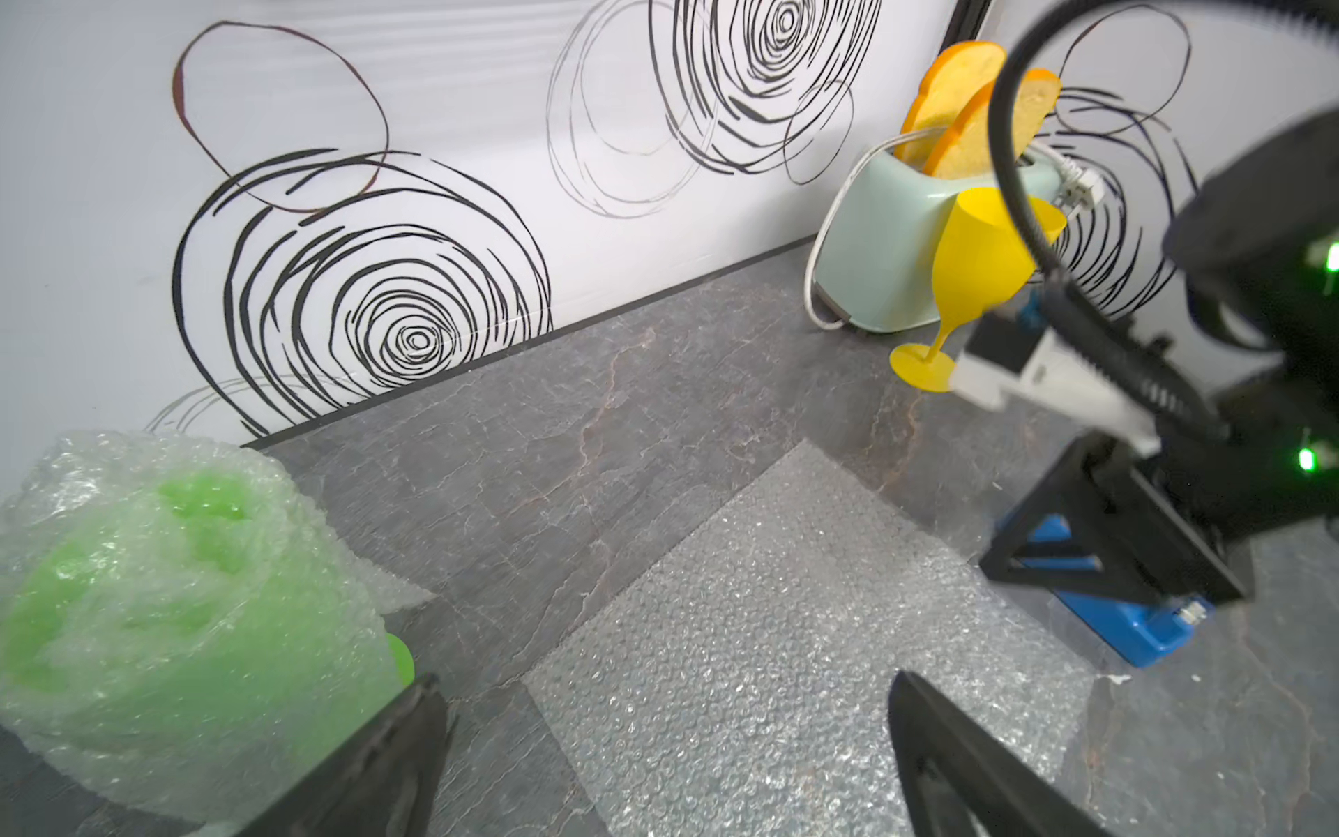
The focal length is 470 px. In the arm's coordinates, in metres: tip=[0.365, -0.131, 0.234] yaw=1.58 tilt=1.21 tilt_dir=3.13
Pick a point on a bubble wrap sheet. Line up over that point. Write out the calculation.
Bubble wrap sheet: pixel (713, 695)
Going straight down, the gripper lands at: (643, 811)
Gap right in the image ≈ 0.045 m
Gap up in the image ≈ 0.056 m
Image right, in the arm's axes = (cos(yaw), sin(yaw)) = (cos(1.58), sin(1.58)) = (-0.009, 1.000)
Image up, in the arm's axes = (-sin(yaw), cos(yaw)) = (-1.000, -0.009)
Move = gap right * image right + gap up * image up = 0.045 * (-0.009, 1.000) + 0.056 * (-1.000, -0.009) = (-0.056, 0.044) m
Goal = tip + move = (0.365, -0.131) + (-0.056, 0.044) = (0.309, -0.087) m
Length of the move = sqrt((-0.056)^2 + 0.044^2) = 0.071 m
Lined up already (within 0.02 m)? 0.071 >= 0.02, so no
